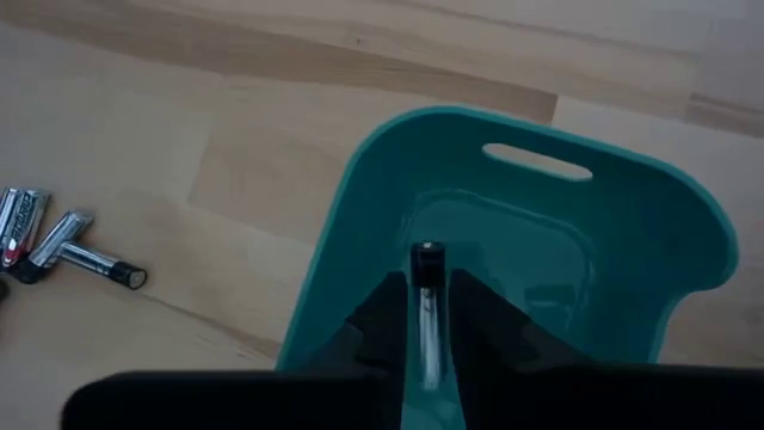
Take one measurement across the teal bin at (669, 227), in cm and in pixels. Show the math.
Physical span ~ 10.6 cm
Edges: (320, 239), (733, 230)
Span in pixels = sqrt((733 - 320)**2 + (239 - 230)**2) = 413 px
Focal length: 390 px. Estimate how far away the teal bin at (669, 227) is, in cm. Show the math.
Distance = focal length * physical span / span in pixels = 390 * 10.6 / 413 = 10.0 cm
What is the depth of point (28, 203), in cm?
19.4
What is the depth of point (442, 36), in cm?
17.2
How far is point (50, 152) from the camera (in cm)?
20.4
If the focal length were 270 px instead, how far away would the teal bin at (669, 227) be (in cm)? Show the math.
Distance = focal length * physical span / span in pixels = 270 * 10.6 / 413 = 6.9 cm
